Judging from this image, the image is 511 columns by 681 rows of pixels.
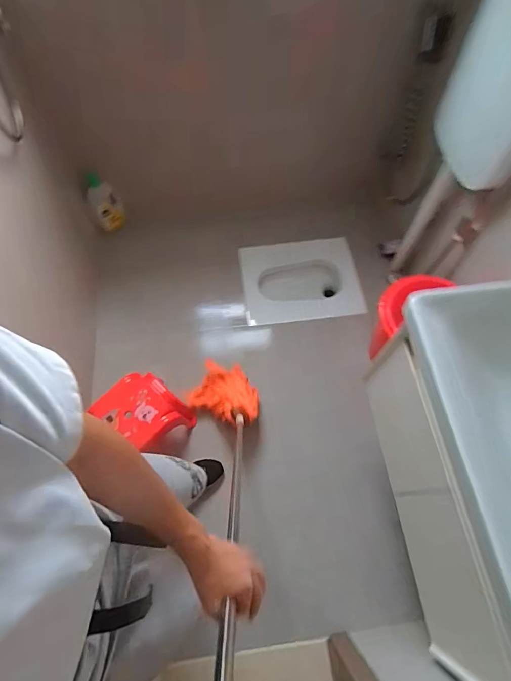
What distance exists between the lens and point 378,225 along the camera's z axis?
1.843m

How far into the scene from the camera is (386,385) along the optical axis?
4.524 feet

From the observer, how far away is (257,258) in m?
1.906

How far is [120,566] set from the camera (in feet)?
1.546

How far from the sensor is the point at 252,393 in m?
1.437

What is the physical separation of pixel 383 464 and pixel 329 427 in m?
0.239

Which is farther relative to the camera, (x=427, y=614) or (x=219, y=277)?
(x=219, y=277)

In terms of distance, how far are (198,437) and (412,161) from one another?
1.527 m

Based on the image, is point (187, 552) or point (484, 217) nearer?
point (187, 552)

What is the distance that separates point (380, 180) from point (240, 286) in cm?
89.0

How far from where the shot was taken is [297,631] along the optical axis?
3.940 feet

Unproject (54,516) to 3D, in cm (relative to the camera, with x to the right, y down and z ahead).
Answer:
(-15.9, 13.9, 28.7)

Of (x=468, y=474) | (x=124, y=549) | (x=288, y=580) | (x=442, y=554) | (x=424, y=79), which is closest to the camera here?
(x=124, y=549)

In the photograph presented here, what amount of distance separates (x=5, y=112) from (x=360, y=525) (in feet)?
5.704

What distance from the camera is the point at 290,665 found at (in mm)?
1150

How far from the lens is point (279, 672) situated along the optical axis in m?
1.145

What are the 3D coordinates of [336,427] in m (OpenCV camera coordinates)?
(0.322, 0.346, 1.448)

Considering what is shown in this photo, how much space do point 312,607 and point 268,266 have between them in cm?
145.8

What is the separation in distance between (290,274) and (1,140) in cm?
124.3

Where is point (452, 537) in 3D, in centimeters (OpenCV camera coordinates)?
(61.5, 61.5, 113.6)

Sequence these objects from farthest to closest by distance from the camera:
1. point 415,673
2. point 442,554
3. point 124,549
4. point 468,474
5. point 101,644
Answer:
point 442,554 → point 415,673 → point 468,474 → point 124,549 → point 101,644

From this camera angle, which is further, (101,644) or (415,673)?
(415,673)

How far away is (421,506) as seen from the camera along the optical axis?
1230 mm
